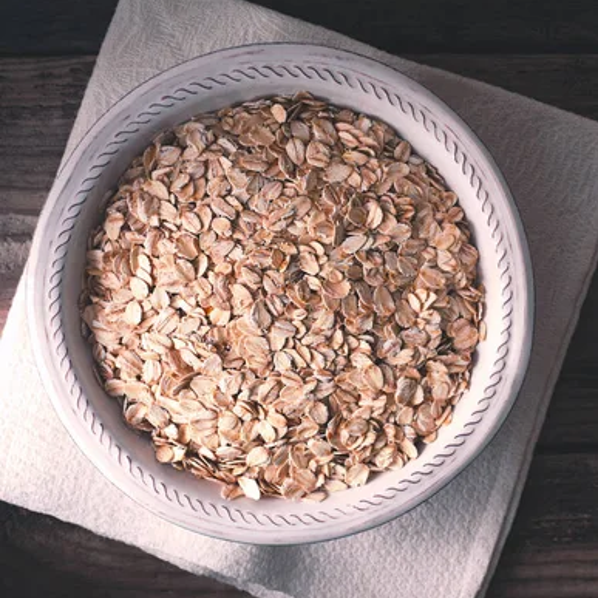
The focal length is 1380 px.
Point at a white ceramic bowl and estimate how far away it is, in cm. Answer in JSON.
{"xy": [223, 91], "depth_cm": 44.3}
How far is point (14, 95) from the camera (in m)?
0.52
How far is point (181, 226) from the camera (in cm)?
44.5
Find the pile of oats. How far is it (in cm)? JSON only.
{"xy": [285, 297], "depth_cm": 44.2}
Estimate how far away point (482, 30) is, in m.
0.53
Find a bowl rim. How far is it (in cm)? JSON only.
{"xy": [291, 533], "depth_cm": 44.0}
